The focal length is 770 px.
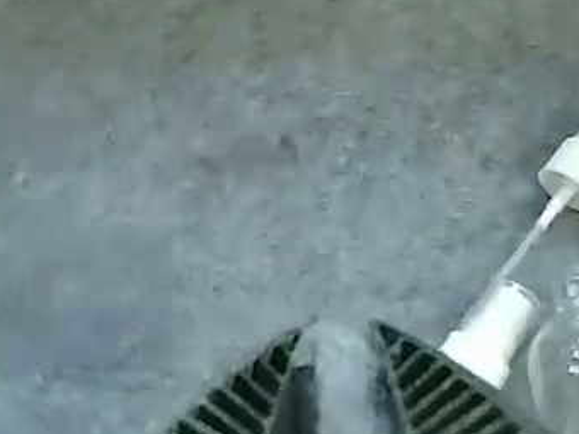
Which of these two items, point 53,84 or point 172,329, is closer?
point 172,329

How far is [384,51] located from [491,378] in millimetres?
149

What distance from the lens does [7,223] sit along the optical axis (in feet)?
1.02

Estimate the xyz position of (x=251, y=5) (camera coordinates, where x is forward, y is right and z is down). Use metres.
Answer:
(0.343, -0.017, -0.093)

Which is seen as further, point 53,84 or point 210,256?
point 53,84

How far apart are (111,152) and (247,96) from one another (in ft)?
0.19

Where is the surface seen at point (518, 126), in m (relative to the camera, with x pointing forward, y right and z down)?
(0.290, 0.088, -0.035)

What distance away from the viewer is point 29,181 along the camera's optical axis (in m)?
0.32

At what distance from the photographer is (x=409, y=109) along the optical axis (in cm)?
30.2

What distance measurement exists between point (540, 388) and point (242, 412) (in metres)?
0.16

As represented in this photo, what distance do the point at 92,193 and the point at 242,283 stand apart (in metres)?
0.07

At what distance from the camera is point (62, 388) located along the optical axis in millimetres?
275

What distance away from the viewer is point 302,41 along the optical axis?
32.8 cm

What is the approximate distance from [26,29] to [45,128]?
0.06 m

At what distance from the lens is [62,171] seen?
0.32 metres

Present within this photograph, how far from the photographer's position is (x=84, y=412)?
0.884 ft

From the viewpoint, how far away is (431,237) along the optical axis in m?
0.27

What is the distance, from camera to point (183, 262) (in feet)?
0.95

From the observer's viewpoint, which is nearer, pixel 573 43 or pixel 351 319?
pixel 351 319

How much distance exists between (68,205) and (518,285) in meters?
0.17

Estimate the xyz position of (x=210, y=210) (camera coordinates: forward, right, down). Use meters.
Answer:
(0.298, -0.030, -0.003)
